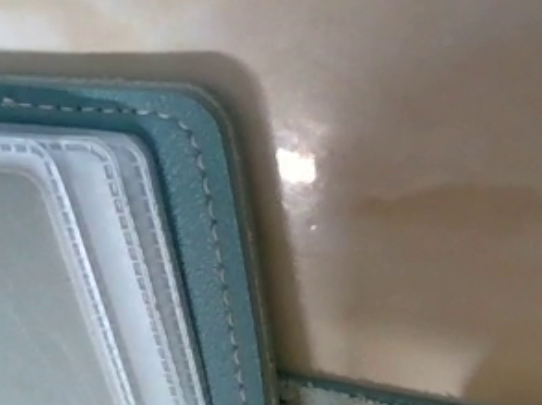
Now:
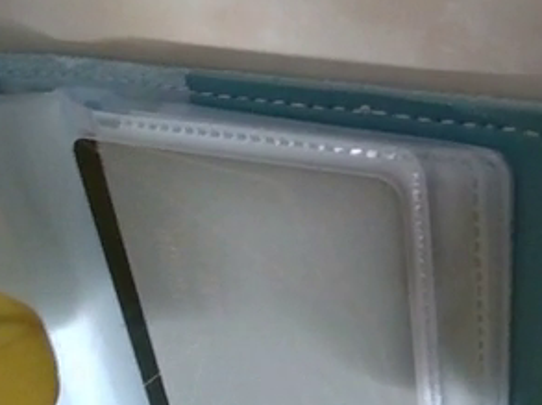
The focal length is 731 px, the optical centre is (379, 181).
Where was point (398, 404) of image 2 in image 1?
out of view
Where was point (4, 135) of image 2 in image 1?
out of view
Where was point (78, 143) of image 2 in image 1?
out of view
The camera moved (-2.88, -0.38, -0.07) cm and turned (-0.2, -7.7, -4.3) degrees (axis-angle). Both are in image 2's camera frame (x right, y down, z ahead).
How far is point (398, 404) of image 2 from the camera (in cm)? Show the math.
In image 1: out of view, so can't triangulate
Depth ≈ 10.9 cm
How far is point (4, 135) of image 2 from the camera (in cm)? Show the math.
In image 1: out of view, so can't triangulate
Depth ≈ 11.7 cm
